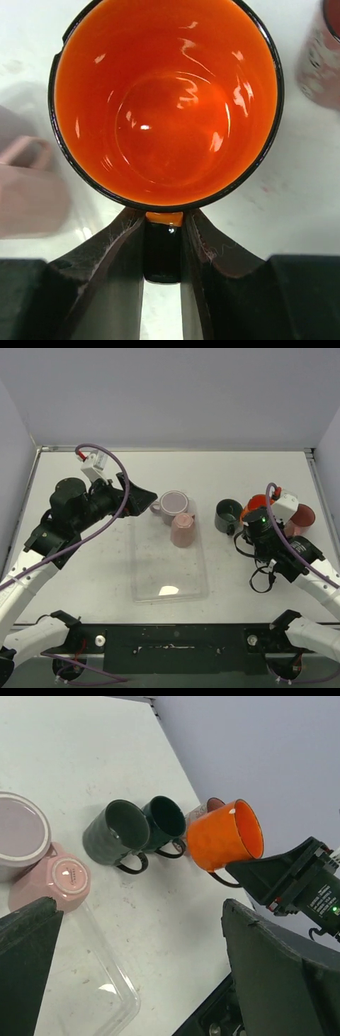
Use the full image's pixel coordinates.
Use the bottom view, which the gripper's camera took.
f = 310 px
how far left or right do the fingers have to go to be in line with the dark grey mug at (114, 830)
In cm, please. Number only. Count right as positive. -5.7
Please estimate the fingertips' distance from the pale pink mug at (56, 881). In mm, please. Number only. 233
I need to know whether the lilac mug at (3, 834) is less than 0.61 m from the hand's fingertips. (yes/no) Yes.
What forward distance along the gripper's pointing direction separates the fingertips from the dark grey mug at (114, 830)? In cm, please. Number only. 29.7
